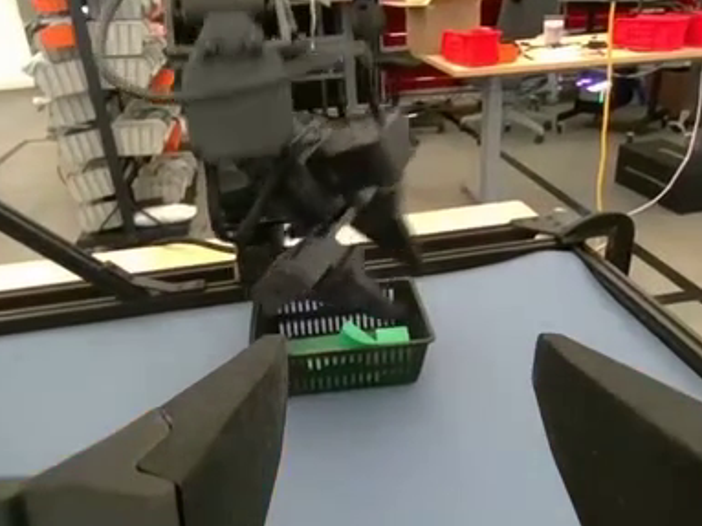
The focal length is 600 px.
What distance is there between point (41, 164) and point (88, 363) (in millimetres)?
3595

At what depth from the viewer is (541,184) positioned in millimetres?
3104

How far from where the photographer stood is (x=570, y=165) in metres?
3.295

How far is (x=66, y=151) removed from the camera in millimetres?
2498

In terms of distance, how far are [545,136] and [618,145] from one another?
500 mm

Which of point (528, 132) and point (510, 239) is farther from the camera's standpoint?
point (528, 132)

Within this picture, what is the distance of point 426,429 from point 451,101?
170.61 inches

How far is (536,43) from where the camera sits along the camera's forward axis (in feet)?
8.736

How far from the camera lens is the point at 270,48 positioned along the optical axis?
1.064 feet

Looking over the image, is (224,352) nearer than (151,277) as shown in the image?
Yes

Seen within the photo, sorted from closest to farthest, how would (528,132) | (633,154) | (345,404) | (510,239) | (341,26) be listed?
(345,404)
(510,239)
(633,154)
(341,26)
(528,132)

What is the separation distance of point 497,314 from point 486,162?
2336mm

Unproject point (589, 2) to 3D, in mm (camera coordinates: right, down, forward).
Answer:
(1415, -1546, 3481)

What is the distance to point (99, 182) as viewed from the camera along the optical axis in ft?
8.448

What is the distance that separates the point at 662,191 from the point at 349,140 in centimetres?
281.4

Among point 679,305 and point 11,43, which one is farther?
point 11,43

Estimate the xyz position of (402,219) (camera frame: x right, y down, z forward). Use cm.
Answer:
(3.9, -3.4, 45.2)

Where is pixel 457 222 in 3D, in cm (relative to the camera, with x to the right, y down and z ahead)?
(13.8, -5.3, 77.1)

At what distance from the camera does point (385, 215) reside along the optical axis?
0.446m

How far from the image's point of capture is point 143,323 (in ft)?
2.008

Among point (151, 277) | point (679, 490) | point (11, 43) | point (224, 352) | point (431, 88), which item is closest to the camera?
point (679, 490)

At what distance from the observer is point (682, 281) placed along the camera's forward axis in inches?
85.51

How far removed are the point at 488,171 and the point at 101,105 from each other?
173.6cm
